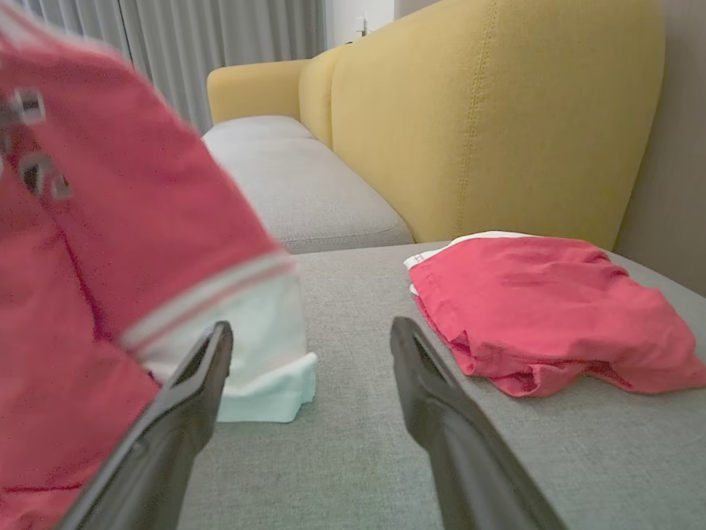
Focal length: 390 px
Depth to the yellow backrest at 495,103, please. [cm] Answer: 56.7
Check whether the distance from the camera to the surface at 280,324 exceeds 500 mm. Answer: No
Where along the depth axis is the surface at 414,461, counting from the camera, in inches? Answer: 8.0
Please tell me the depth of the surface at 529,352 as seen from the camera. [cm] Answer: 24.6
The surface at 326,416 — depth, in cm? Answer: 22.6
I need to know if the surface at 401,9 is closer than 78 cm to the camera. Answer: No
